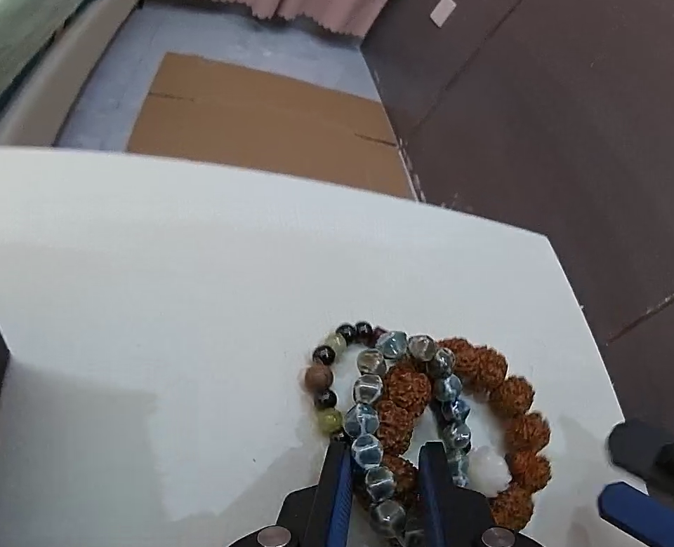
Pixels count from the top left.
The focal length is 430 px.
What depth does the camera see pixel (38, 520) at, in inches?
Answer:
3.3 in.
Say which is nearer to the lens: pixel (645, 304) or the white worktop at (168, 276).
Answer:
The white worktop at (168, 276).
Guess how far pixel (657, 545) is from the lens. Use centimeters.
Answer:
10.9 cm.
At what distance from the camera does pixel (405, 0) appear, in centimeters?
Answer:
125.2 cm.
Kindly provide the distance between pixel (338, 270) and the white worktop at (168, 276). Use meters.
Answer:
0.070 m.
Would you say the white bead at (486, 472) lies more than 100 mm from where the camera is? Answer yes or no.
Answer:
Yes.
